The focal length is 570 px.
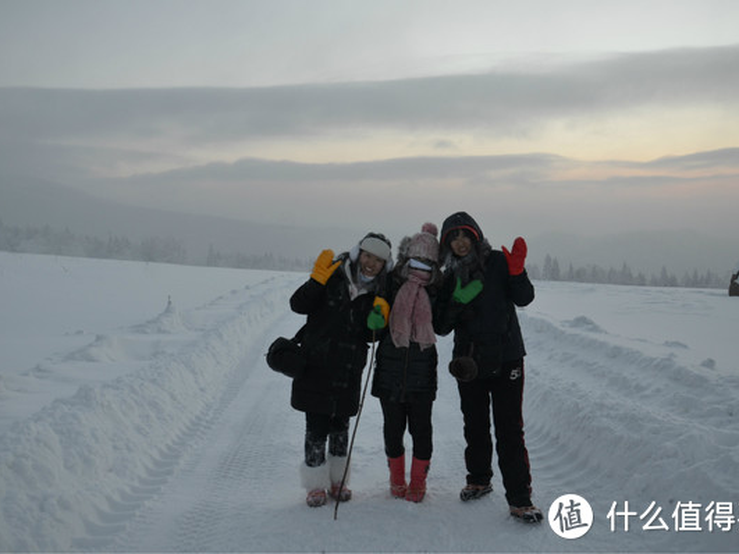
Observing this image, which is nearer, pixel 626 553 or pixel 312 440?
pixel 626 553

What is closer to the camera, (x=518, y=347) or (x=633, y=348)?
(x=518, y=347)

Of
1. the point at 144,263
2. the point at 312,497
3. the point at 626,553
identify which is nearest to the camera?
the point at 626,553

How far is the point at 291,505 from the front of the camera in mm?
4607

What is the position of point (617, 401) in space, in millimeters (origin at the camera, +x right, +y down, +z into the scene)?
(2755, 1386, 6369)

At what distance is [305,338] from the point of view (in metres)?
4.65

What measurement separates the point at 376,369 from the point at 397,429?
514 mm

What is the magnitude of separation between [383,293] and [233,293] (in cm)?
2033

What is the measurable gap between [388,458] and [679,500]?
221 centimetres

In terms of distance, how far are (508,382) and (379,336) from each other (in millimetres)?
1100

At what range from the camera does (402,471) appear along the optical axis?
479cm

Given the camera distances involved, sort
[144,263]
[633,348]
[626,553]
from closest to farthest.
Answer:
[626,553] → [633,348] → [144,263]

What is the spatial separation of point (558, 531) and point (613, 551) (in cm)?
40

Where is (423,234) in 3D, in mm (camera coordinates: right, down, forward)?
(441, -343, 4642)

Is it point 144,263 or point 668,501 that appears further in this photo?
point 144,263

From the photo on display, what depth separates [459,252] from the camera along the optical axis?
460 centimetres

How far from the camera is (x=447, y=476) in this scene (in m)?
5.30

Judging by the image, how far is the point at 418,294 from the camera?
4560 mm

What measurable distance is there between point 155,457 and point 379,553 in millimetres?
2821

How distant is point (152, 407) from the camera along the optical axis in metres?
6.71

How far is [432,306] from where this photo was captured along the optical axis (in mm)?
4646

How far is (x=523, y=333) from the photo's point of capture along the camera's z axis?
41.9 ft

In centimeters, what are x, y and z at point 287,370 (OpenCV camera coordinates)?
(-65, 74, 451)
